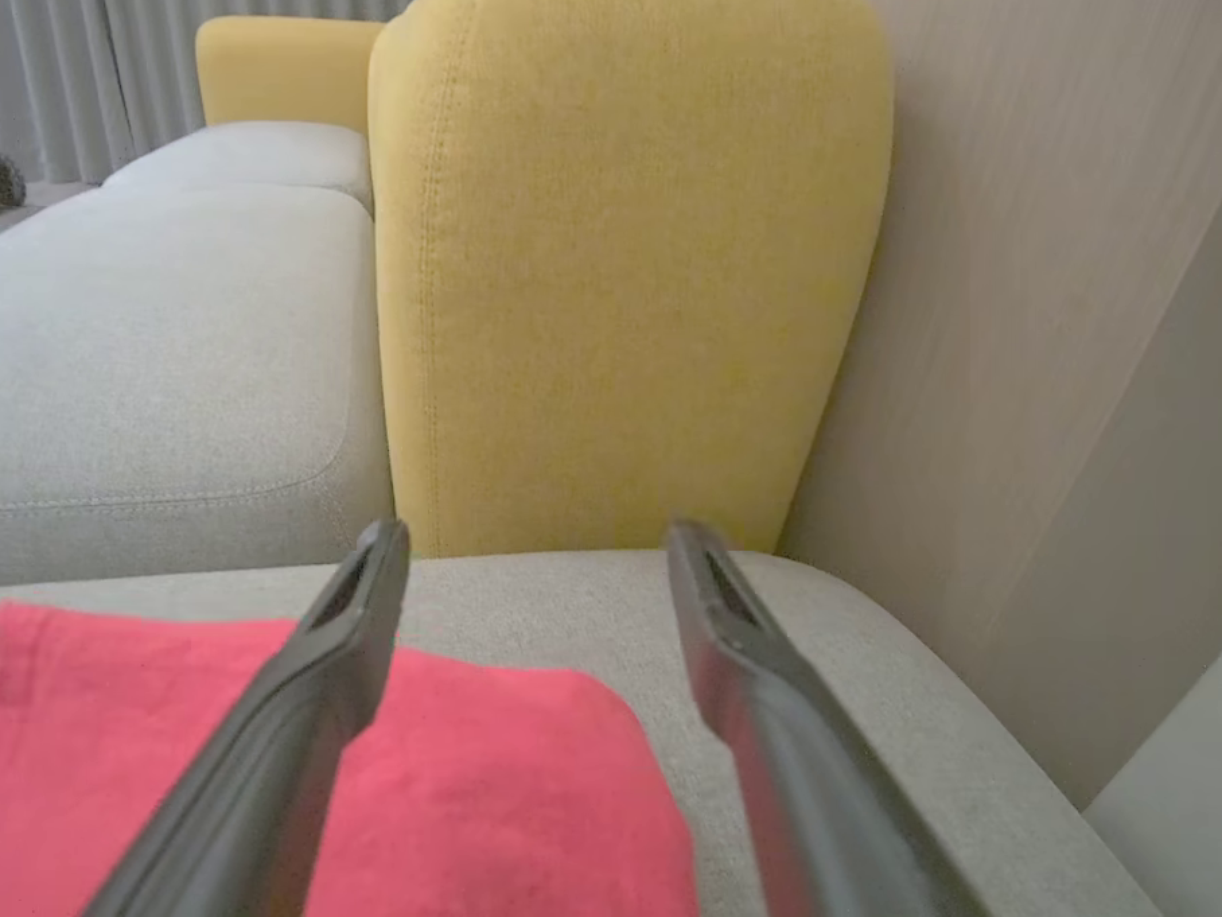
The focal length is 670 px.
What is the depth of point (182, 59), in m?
2.844
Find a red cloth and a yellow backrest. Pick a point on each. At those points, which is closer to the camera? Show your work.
Red cloth: pixel (502, 818), depth ≈ 16.3 cm
Yellow backrest: pixel (633, 93), depth ≈ 33.7 cm
Compare the depths: 16.3 < 33.7
Closer: red cloth
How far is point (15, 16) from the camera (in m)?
2.631
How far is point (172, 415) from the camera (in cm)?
51.7
